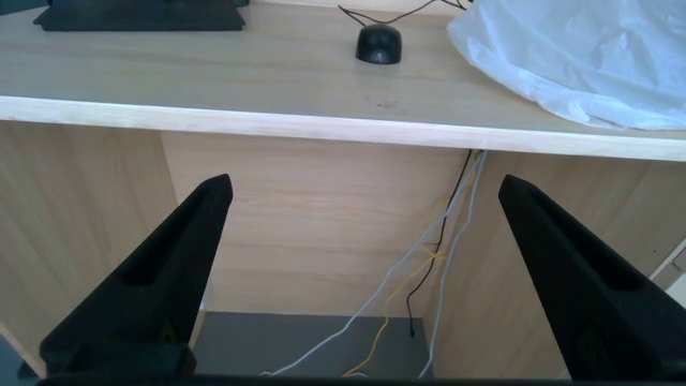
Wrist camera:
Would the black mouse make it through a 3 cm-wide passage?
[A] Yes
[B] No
[B]
